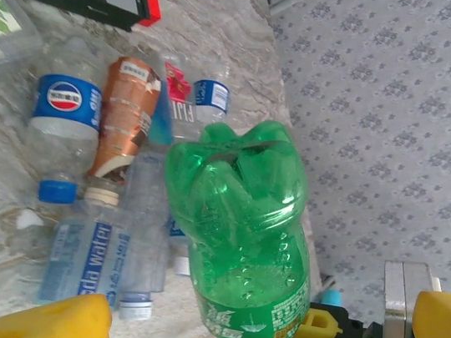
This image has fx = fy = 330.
> Would you say my fingertips are to the right of the white cap at x=131, y=310?
Yes
> Would carrying the white cap at x=131, y=310 to the green bottle at x=237, y=188 move it farther from the camera or closer to the camera?
closer
> Which way, up or down in the image, would the white cap at x=131, y=310 have to slide to end up at the green bottle at x=237, y=188?
up
> In terms of the image's left and right, which way does the white cap at x=131, y=310 go to reach the green bottle at x=237, y=188?
right
